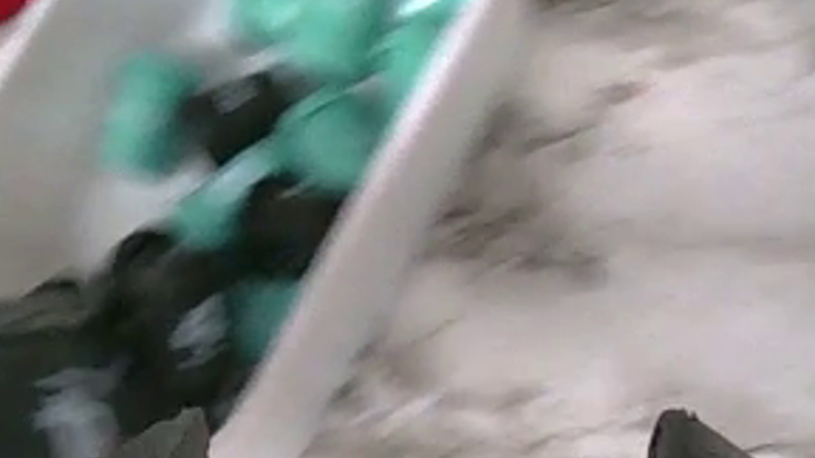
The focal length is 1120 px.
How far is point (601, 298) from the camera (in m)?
0.360
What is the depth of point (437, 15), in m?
0.384
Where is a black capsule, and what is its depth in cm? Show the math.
Position in the image: (227, 117)
Endpoints: (190, 139), (285, 82)
Span in the image = sqrt((285 - 190)^2 + (139 - 82)^2) = 111 px
Physical span ≈ 3.9 cm
Depth = focal length * physical span / span in the image = 1120 * 3.9 / 111 = 39.4 cm
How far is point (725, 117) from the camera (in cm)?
36.7
